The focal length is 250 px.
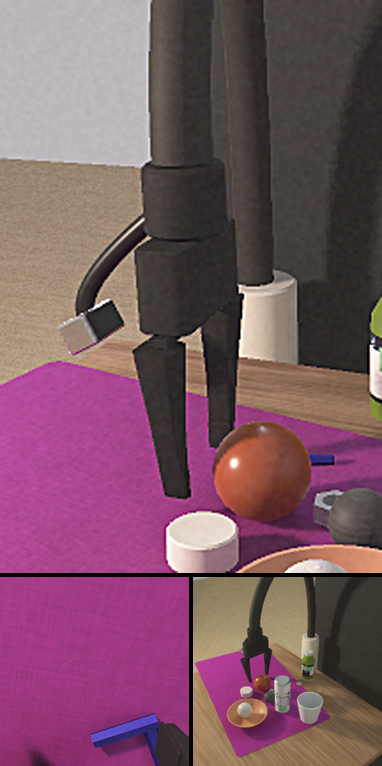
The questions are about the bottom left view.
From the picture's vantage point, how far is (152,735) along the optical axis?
0.124 meters

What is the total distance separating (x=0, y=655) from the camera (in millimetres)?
108

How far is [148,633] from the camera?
11.0 centimetres

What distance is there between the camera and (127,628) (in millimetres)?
108

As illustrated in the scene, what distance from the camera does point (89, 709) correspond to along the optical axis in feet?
0.405

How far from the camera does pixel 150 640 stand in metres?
0.111

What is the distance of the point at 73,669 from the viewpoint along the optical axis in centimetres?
11.4
